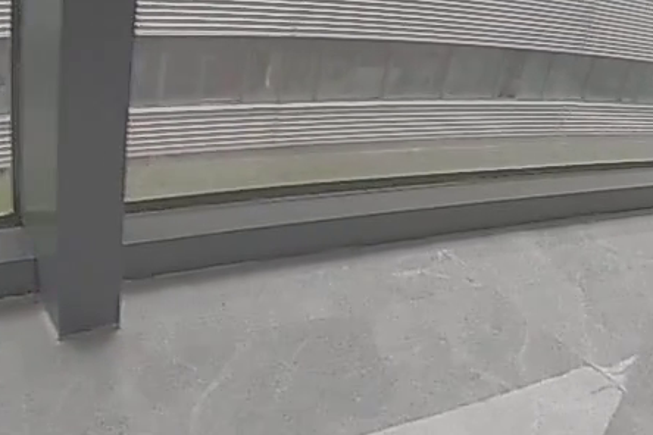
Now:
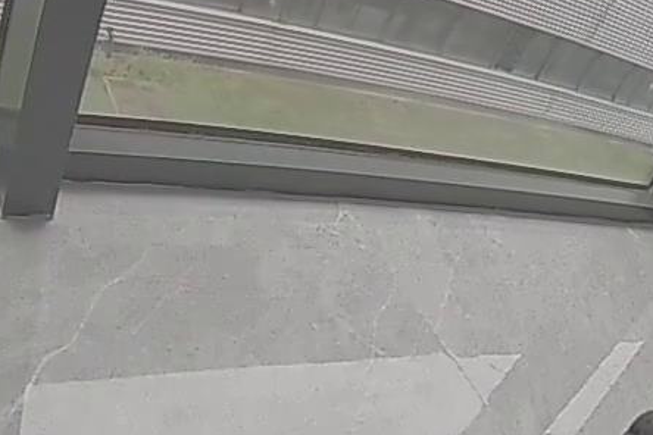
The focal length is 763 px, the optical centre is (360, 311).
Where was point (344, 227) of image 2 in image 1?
[448, 268]
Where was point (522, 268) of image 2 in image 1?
[645, 271]
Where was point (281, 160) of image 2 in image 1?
[361, 210]
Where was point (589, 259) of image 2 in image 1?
out of view
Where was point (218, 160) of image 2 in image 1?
[292, 223]
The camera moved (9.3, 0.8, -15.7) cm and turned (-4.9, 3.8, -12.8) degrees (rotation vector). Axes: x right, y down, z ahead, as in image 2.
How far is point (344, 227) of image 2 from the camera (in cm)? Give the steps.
In image 1: (448, 268)
Lens distortion: small
Corrected for the turn = (448, 268) rotated by (4.9, -3.8, 12.8) degrees = (412, 218)
Disparity in x = 412 - 344 = 68 px
Pixels from centre = 412 - 360 = 52 px
Depth = (focal length * move right - pixels from centre * move ahead) / disparity = (763 * 9.3 - 52 * (-15.7)) / 68 = (7095.9 - (-816.4)) / 68 = 7912.3 / 68 = 116.4 cm
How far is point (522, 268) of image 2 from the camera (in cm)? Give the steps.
In image 1: (645, 271)
Lens distortion: too large to triangulate
Estimated depth: about 127.9 cm
